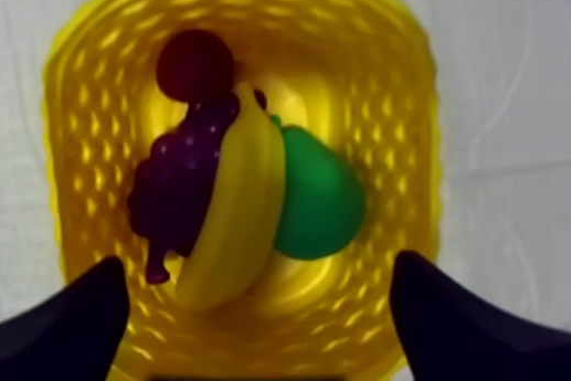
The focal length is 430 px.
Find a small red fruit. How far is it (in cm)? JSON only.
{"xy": [194, 64], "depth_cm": 23.1}
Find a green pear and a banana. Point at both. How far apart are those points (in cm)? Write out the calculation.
Green pear: pixel (324, 203), depth ≈ 23.9 cm
Banana: pixel (235, 203), depth ≈ 21.0 cm
Offset across the image ≈ 4.7 cm
Depth offset = 23.9 - 21.0 = 2.9 cm
Total distance = sqrt(offset across the image^2 + depth offset^2) = sqrt(4.7^2 + 2.9^2) = 5.5 cm
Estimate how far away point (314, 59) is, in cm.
26.5
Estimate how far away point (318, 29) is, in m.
0.229
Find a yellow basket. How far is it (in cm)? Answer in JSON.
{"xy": [70, 131], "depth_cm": 18.8}
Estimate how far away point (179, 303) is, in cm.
23.8
